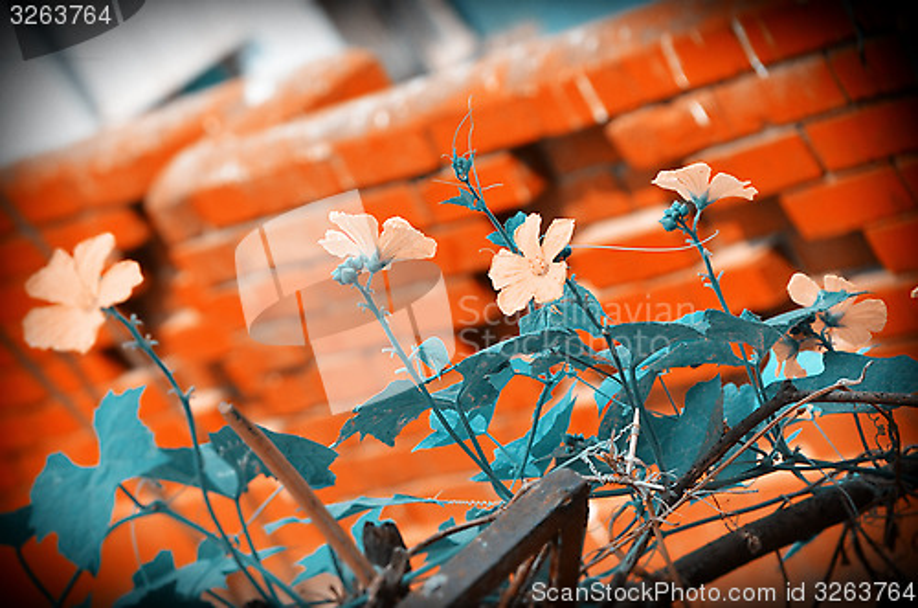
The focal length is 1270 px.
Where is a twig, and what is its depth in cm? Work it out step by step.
Pixel: (300, 493)
Edges: (224, 403), (371, 581)
Apparent size = sqrt((371 - 224)**2 + (581 - 403)**2) = 231 px
Actual size ~ 9.6 cm
Depth = focal length * actual size / apparent size = 1270 * 9.6 / 231 = 52.8 cm
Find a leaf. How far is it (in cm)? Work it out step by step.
Pixel: (92, 485)
Edges: (57, 544), (142, 388)
Apparent size = sqrt((142 - 57)**2 + (544 - 388)**2) = 178 px
Actual size ~ 8.1 cm
Depth = focal length * actual size / apparent size = 1270 * 8.1 / 178 = 57.8 cm
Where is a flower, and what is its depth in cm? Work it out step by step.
Pixel: (78, 294)
Edges: (32, 346), (112, 237)
Apparent size = sqrt((112 - 32)**2 + (346 - 237)**2) = 135 px
Actual size ~ 6.1 cm
Depth = focal length * actual size / apparent size = 1270 * 6.1 / 135 = 57.4 cm
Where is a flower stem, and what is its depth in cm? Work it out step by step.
Pixel: (430, 397)
Edges: (355, 283), (507, 498)
Apparent size = sqrt((507 - 355)**2 + (498 - 283)**2) = 263 px
Actual size ~ 12.7 cm
Depth = focal length * actual size / apparent size = 1270 * 12.7 / 263 = 61.3 cm
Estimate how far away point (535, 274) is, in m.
0.565
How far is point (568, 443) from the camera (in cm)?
63.0
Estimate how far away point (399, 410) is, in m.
0.615
